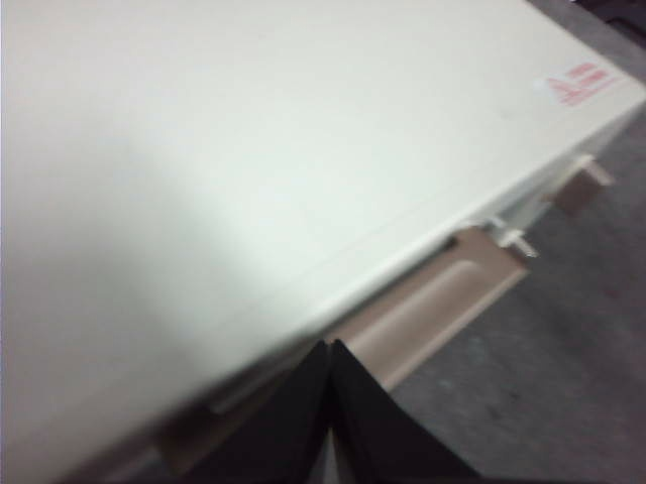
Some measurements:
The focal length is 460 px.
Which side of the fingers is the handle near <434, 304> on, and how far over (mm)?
right: 35 mm

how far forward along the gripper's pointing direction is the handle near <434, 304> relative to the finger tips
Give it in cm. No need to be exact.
4 cm

